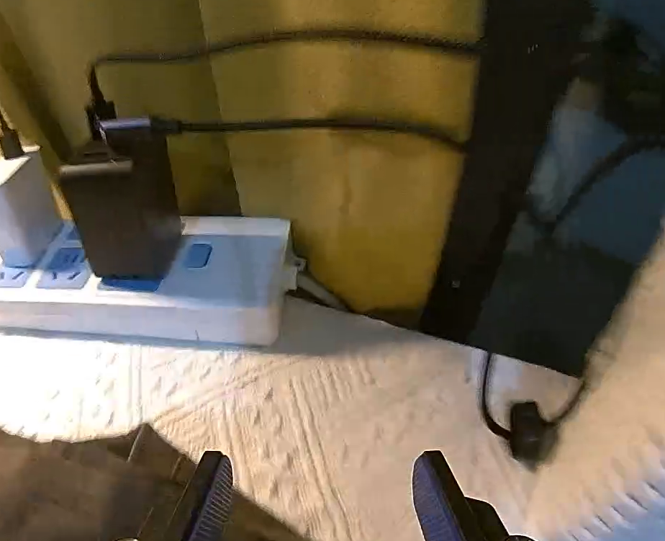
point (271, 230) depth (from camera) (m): 0.236
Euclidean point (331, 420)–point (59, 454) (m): 0.121
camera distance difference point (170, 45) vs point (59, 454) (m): 0.030
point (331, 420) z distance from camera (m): 0.185
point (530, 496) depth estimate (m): 0.158
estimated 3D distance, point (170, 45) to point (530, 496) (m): 0.257
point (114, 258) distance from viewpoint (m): 0.193
